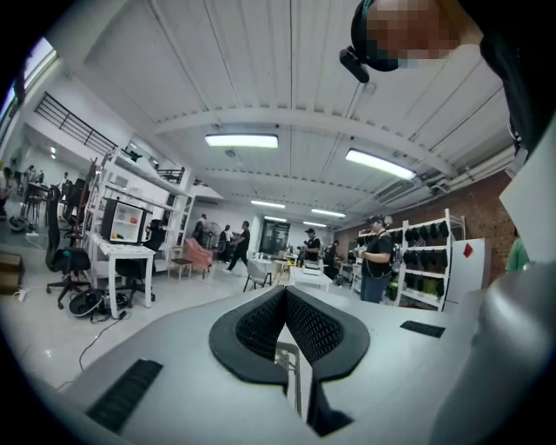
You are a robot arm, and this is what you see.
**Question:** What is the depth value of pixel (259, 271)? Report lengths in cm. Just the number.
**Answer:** 213.5

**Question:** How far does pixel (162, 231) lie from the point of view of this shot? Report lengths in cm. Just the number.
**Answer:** 149.3

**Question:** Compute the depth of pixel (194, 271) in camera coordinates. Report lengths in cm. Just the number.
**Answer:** 279.6

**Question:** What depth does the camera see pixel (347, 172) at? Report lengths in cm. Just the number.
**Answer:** 252.2

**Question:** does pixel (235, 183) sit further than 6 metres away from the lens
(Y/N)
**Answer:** N.

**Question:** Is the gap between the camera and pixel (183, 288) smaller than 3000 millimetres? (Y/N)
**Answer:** Y.

